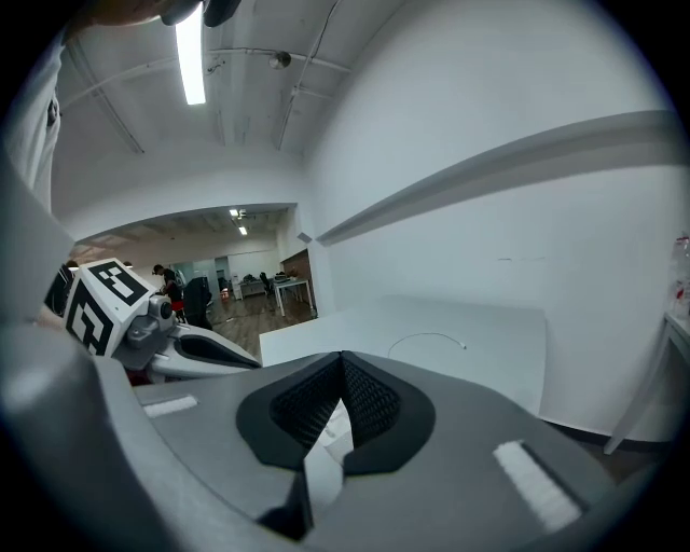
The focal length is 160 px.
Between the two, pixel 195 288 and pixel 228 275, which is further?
pixel 228 275

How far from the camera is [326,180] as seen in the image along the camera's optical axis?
6.214 ft

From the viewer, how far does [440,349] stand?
464 mm

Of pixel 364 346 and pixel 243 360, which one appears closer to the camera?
pixel 243 360

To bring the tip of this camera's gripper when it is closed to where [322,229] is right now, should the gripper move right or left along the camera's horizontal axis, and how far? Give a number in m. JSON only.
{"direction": "left", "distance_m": 0.320}

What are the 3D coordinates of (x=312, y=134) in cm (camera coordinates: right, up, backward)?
(-52.8, 217.2, -203.6)

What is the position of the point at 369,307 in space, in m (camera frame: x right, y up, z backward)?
(0.156, -0.229, -1.071)

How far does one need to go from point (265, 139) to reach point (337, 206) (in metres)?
2.099

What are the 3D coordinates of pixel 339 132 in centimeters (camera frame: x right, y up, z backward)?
(-7.6, 154.6, -143.6)

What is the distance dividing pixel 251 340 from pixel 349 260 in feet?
7.074

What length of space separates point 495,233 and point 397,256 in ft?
2.461

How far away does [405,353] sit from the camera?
498 mm

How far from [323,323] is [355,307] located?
11.77 inches

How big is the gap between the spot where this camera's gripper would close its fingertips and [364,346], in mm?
544

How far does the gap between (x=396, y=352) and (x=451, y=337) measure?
0.214 metres

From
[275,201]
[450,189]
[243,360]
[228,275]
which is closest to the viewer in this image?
[243,360]

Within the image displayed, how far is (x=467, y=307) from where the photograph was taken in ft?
2.434

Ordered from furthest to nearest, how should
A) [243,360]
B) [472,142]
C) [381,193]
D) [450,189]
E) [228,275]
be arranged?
[228,275] → [381,193] → [450,189] → [472,142] → [243,360]

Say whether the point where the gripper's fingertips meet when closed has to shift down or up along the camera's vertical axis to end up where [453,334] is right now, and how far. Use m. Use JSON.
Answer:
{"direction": "down", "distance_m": 0.179}

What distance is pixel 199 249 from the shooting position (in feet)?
15.631

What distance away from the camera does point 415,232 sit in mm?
1110

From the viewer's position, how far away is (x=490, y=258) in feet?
2.272

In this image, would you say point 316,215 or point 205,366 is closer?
point 205,366

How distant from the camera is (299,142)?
2.237 m

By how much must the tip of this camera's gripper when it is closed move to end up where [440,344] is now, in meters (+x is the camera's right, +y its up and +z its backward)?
(0.336, -0.194, -0.387)

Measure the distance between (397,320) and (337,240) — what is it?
1659 millimetres

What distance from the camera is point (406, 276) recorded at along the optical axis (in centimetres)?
125.0
